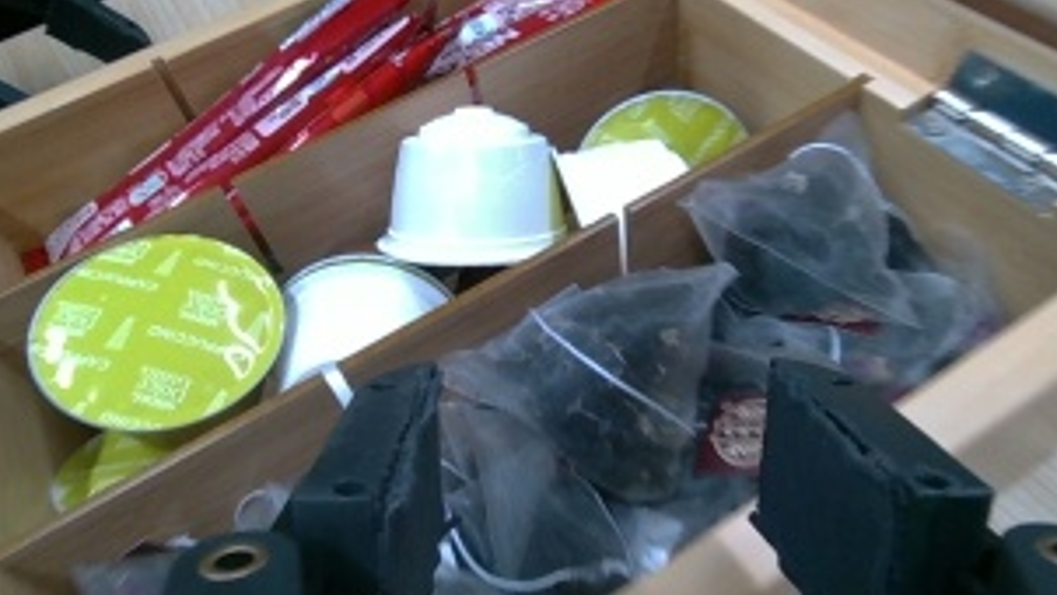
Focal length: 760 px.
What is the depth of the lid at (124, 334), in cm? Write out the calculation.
Physical size ~ 5.3 cm
Opposite edges: (29, 334), (281, 334)
Size in the image = 281 - 29 = 252 px
Depth = focal length * physical size / size in the image = 760 * 5.3 / 252 = 16.0 cm
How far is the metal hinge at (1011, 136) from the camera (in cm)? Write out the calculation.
Physical size ~ 2.1 cm
Opposite edges: (989, 177), (1038, 88)
Size in the image = sqrt((1038 - 989)**2 + (177 - 88)**2) = 102 px
Depth = focal length * physical size / size in the image = 760 * 2.1 / 102 = 15.6 cm
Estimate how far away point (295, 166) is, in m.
0.193
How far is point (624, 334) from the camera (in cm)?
14.6
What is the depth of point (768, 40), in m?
0.197
